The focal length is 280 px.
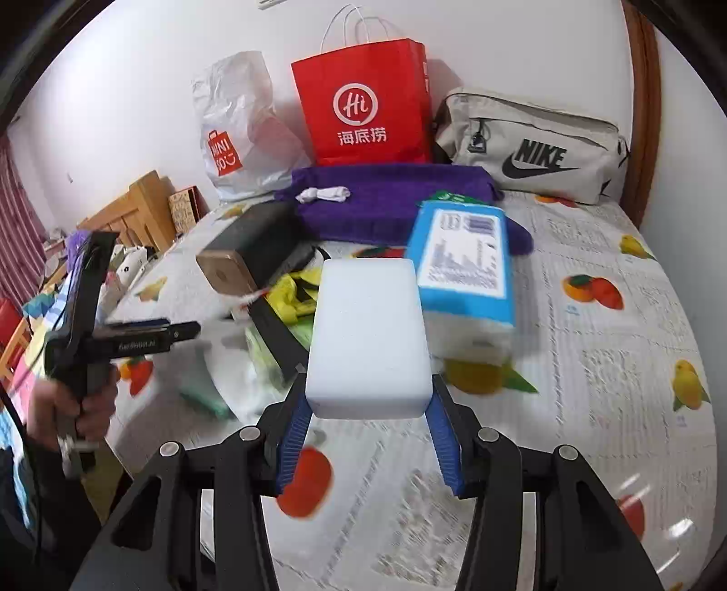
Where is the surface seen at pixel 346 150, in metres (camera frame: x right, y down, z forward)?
(-0.044, -0.307, 0.477)

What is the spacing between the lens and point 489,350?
191 mm

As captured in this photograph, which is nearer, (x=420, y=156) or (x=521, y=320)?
(x=521, y=320)

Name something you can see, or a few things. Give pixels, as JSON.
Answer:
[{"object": "wooden headboard", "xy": [132, 209]}, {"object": "white wall", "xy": [136, 91]}]

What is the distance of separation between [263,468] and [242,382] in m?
0.162

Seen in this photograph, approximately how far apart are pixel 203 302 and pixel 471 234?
0.325 m

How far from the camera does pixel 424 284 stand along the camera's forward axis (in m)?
0.195

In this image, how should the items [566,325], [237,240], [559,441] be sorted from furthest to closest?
[237,240], [566,325], [559,441]

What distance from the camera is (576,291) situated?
23.9cm

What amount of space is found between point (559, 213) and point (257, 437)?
0.472 m

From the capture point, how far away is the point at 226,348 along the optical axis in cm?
21.7

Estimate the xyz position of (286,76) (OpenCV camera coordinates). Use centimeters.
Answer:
(-19.7, -54.7, 46.6)

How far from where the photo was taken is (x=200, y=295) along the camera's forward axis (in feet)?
1.087

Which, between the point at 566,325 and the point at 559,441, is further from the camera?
the point at 566,325

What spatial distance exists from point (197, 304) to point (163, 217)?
0.804 m

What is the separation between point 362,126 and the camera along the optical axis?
0.430 meters

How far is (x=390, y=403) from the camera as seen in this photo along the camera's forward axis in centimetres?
10.0

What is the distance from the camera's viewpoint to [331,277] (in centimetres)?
13.9
